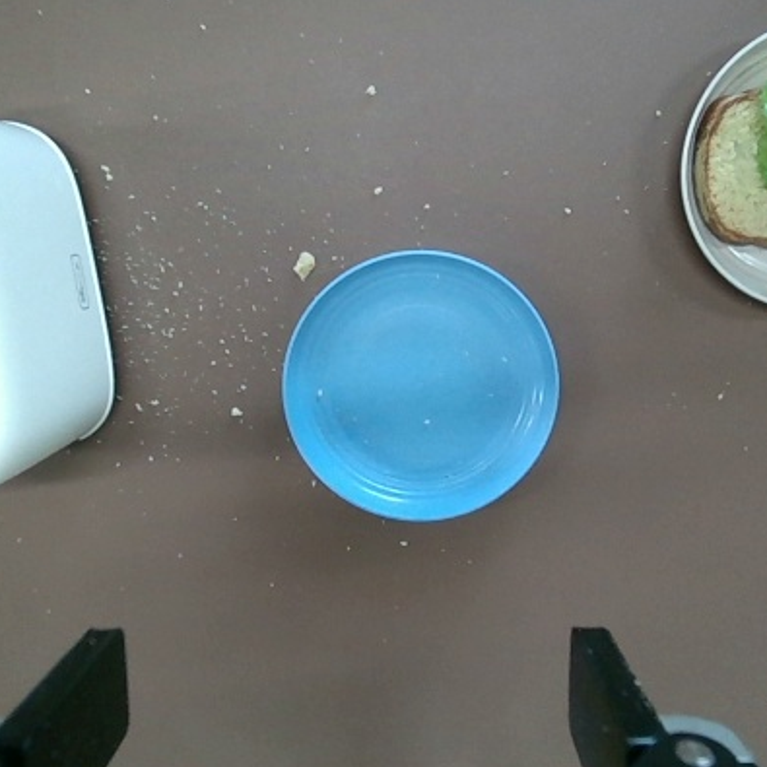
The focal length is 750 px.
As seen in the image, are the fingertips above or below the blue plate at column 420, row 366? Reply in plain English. In the image, the fingertips are below the blue plate at column 420, row 366.
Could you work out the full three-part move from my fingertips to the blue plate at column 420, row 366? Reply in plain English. Estimate: 2.5 cm to the right, 2.3 cm up and 39.4 cm forward.
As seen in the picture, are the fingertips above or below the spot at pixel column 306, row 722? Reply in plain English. In the picture, the fingertips are above the spot at pixel column 306, row 722.
